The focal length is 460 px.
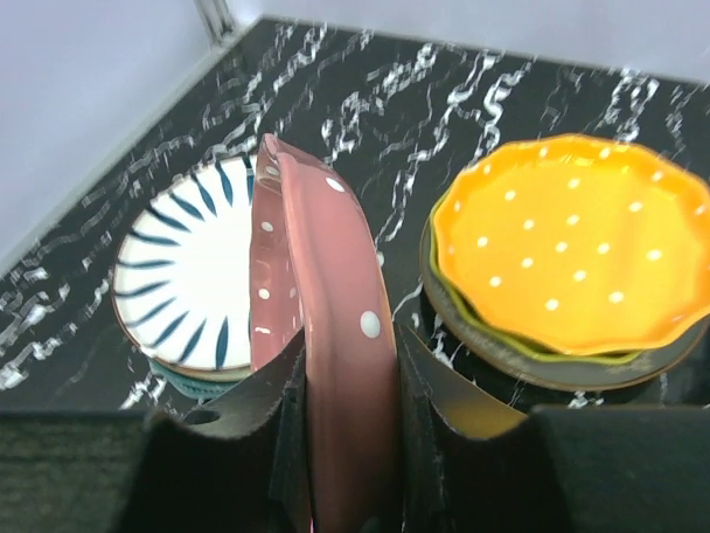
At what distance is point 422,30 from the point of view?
585 millimetres

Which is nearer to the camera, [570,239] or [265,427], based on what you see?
[265,427]

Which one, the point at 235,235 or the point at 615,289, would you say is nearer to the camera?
the point at 615,289

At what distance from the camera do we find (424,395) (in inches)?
3.35

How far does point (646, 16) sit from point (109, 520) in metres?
0.594

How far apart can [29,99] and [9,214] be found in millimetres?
133

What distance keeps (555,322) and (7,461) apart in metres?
0.308

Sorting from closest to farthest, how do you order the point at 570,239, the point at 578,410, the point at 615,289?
the point at 578,410
the point at 615,289
the point at 570,239

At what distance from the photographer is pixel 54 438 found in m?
0.033

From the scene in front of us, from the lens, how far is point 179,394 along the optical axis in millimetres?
359

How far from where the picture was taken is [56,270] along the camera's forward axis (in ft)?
1.475

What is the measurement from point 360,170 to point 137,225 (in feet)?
0.712

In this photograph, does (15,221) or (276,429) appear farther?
(15,221)

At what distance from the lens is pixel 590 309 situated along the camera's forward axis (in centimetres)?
29.8

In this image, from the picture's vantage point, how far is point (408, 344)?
118 millimetres

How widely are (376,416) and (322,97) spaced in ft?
1.666

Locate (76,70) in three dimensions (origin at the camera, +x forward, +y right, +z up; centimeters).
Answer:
(55.1, -33.4, 23.5)

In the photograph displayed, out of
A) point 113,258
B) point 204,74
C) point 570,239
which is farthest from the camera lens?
point 204,74

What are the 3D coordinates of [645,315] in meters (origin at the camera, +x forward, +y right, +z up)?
(0.288, 0.186, -0.031)

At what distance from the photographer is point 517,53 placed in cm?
54.8

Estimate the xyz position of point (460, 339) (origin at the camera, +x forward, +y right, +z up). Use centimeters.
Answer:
(32.1, 7.5, -5.2)

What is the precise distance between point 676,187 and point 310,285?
13.33 inches

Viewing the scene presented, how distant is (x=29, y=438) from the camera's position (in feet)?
0.107
